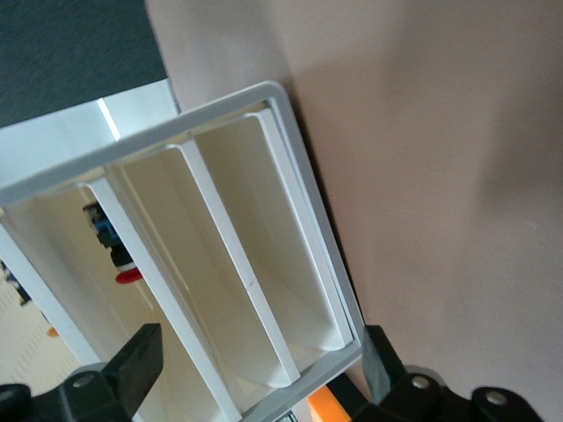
shallower of the spot at pixel (189, 124) and the spot at pixel (504, 300) - The spot at pixel (504, 300)
proximity winner the spot at pixel (321, 217) vs the spot at pixel (484, 26) - The spot at pixel (484, 26)
the spot at pixel (497, 64) distance from viewpoint - 13.3 cm
